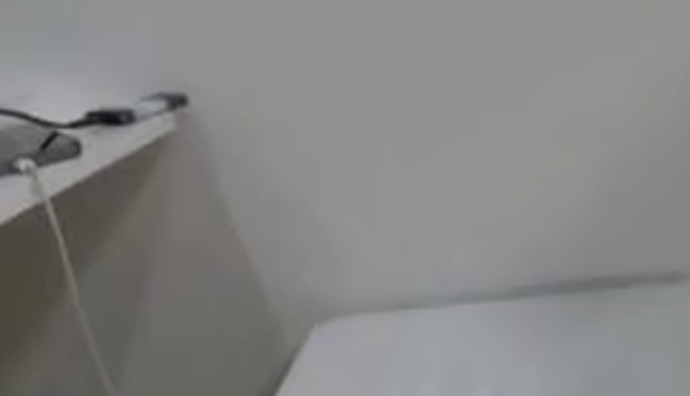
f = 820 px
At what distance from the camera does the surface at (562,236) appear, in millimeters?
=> 718 millimeters
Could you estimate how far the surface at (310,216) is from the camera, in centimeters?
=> 77.6 centimeters
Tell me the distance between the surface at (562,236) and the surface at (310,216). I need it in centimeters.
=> 23.4 centimeters
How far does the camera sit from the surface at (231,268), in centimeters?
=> 81.3 centimeters
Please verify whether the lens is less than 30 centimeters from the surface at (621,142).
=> no
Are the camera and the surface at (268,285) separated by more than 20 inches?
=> yes
